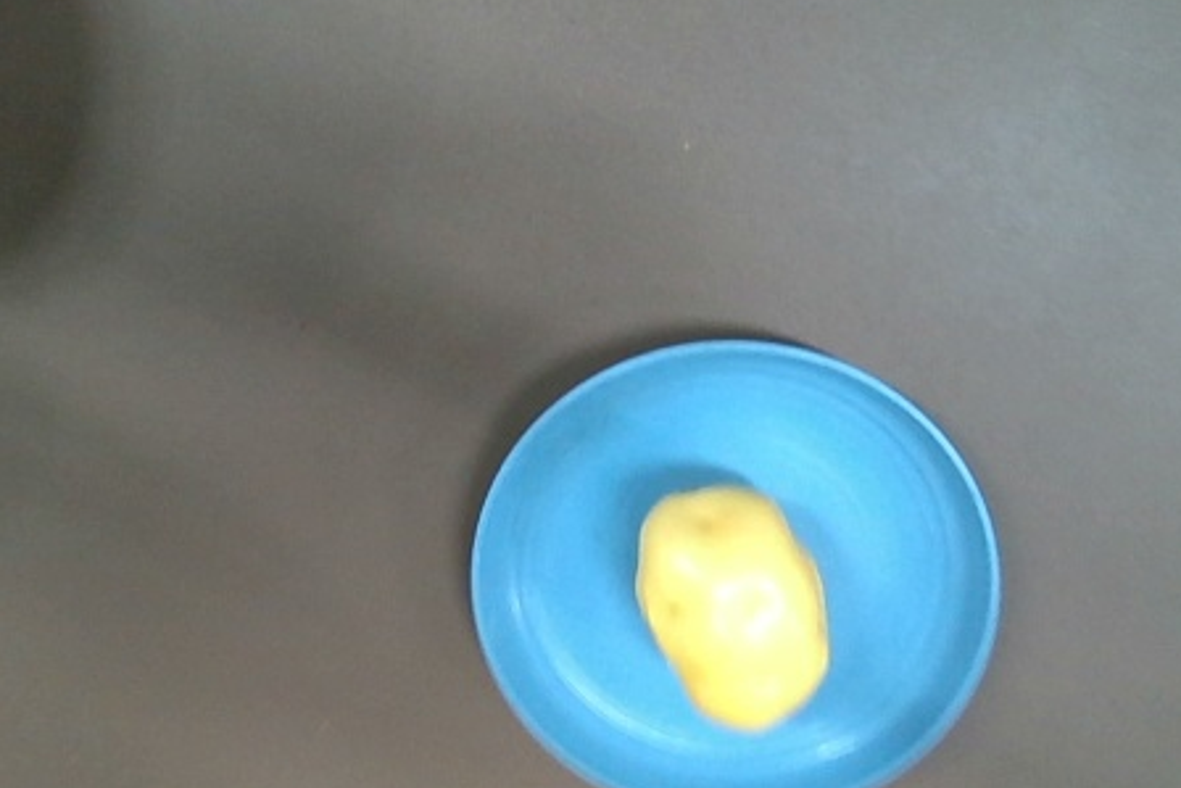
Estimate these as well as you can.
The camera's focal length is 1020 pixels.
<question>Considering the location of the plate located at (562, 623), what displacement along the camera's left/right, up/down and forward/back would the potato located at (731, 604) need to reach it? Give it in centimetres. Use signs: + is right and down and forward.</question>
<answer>[-6.0, +1.5, +5.9]</answer>
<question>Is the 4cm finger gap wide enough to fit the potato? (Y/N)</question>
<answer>N</answer>
